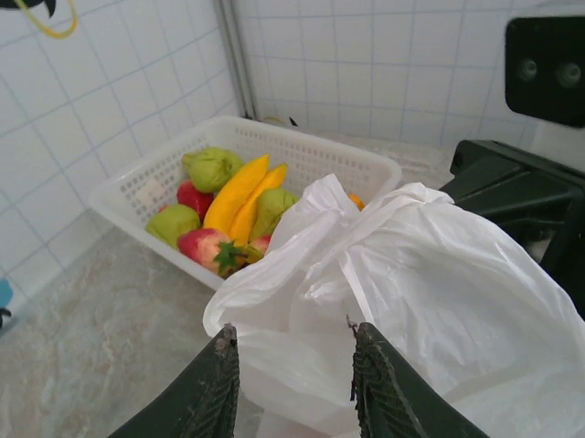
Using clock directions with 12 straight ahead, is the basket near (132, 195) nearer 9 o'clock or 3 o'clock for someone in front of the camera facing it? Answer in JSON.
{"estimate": "3 o'clock"}
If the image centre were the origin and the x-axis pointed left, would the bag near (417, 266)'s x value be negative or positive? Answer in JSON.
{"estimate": "negative"}
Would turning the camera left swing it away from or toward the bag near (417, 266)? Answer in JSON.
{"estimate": "away from"}
